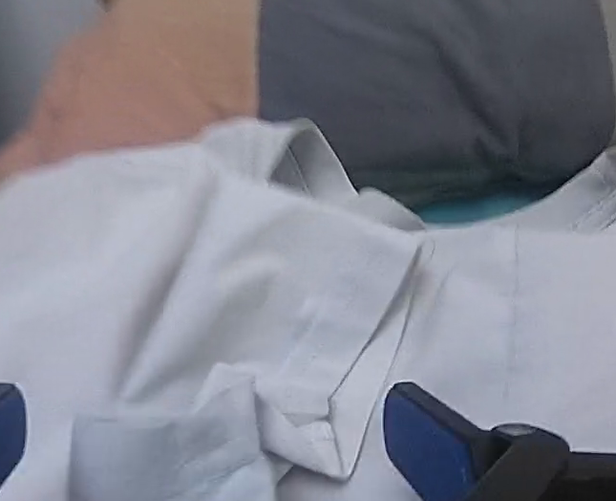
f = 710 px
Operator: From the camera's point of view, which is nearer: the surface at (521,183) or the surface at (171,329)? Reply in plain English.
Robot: Between the surface at (171,329) and the surface at (521,183), the nearer to the camera turns out to be the surface at (171,329).
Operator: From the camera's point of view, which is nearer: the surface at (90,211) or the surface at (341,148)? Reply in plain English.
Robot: Between the surface at (341,148) and the surface at (90,211), the nearer to the camera turns out to be the surface at (90,211).
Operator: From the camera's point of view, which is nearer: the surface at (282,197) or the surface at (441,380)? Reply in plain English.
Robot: Between the surface at (441,380) and the surface at (282,197), the nearer to the camera turns out to be the surface at (441,380).
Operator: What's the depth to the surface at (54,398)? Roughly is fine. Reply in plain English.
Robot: The distance from the camera to the surface at (54,398) comes out to 22 cm.
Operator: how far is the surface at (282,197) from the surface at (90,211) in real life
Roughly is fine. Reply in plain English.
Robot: Taking depth into account, the surface at (90,211) and the surface at (282,197) are 8 cm apart.
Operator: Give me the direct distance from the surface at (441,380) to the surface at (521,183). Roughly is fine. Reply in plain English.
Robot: The distance from the surface at (441,380) to the surface at (521,183) is 15 cm.
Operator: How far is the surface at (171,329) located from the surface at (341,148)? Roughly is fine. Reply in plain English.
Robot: The vector from the surface at (171,329) to the surface at (341,148) has a length of 12 cm.
